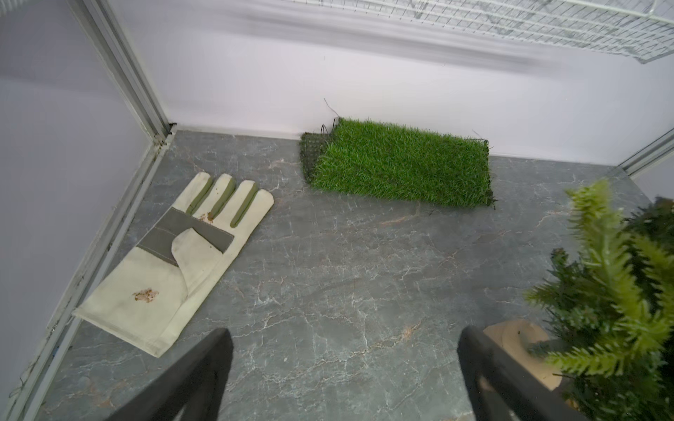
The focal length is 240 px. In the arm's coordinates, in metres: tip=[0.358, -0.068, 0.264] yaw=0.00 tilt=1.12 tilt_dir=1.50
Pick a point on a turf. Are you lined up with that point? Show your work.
Turf: pixel (384, 161)
Where the gripper would land, going straight down: (309, 379)
Offset right in the picture ≈ 0.115 m
Offset up in the picture ≈ 0.321 m
Picture right, in the arm's axes = (cos(yaw), sin(yaw)) = (cos(0.00), sin(0.00)) = (1.000, 0.000)
Picture up, in the arm's axes = (-sin(yaw), cos(yaw)) = (0.000, 1.000)
Move = offset right × picture right + offset up × picture up = 0.115 × (1.000, 0.000) + 0.321 × (0.000, 1.000) = (0.115, 0.321) m
Target = tip + move = (0.358, -0.068) + (0.115, 0.321) = (0.473, 0.253) m
Length of the move = √(0.115² + 0.321²) = 0.341 m
Lined up (within 0.02 m)? 0.341 ≥ 0.02, so no
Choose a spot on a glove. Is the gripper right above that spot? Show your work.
Glove: pixel (146, 300)
Where the gripper would land, going straight down: (309, 379)
Offset right in the picture ≈ -0.219 m
Offset up in the picture ≈ 0.078 m
Picture right, in the arm's axes = (cos(yaw), sin(yaw)) = (cos(0.00), sin(0.00)) = (1.000, 0.000)
Picture up, in the arm's axes = (-sin(yaw), cos(yaw)) = (0.000, 1.000)
Move = offset right × picture right + offset up × picture up = -0.219 × (1.000, 0.000) + 0.078 × (0.000, 1.000) = (-0.219, 0.078) m
Target = tip + move = (0.358, -0.068) + (-0.219, 0.078) = (0.139, 0.010) m
Length of the move = √((-0.219)² + 0.078²) = 0.232 m
Lined up (within 0.02 m)? 0.232 ≥ 0.02, so no
